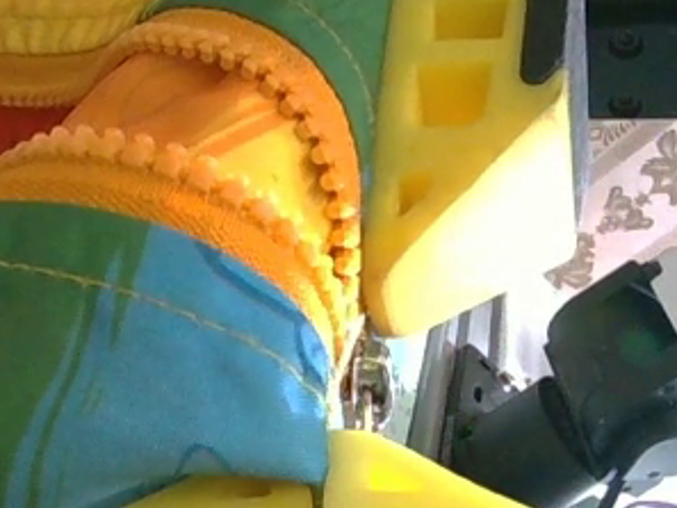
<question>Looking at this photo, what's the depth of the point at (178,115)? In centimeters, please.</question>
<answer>around 9.3 centimeters</answer>
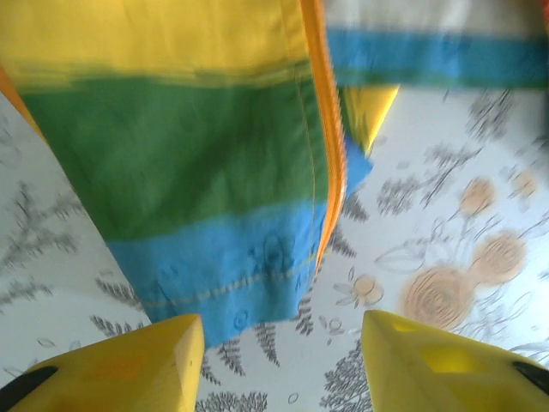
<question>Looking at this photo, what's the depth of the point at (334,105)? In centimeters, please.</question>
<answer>around 13.2 centimeters</answer>
